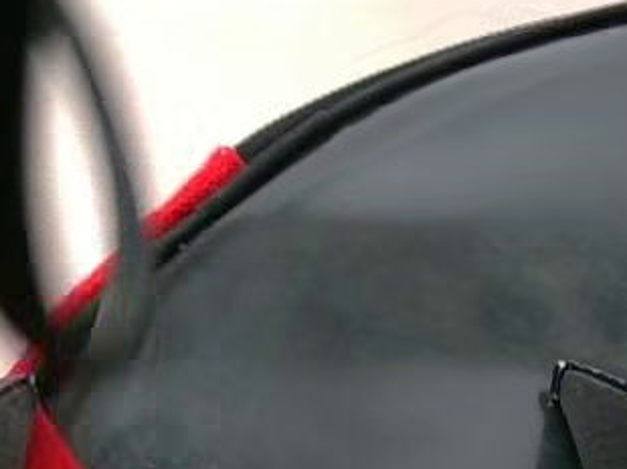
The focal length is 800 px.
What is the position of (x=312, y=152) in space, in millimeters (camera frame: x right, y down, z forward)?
(0, -13, 132)

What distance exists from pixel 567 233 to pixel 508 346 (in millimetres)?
24

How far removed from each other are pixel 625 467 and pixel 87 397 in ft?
0.215

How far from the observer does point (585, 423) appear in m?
0.100

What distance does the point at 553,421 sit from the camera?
0.107 meters

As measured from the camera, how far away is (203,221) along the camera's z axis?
12.1 cm

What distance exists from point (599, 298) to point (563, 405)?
2.1 cm

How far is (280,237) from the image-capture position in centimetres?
12.1

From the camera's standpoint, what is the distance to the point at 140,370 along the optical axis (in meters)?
0.105

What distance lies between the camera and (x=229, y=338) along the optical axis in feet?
0.362

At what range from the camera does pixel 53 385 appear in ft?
0.333

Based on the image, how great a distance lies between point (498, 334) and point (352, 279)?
0.072ft

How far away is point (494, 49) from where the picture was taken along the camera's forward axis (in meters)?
0.148

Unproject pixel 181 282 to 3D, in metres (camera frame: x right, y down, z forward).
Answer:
(-0.019, 0.007, 0.114)

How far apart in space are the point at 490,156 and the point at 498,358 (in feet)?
0.119

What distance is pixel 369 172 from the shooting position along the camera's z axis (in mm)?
130

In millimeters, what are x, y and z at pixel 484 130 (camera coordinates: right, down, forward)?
(27, -17, 137)
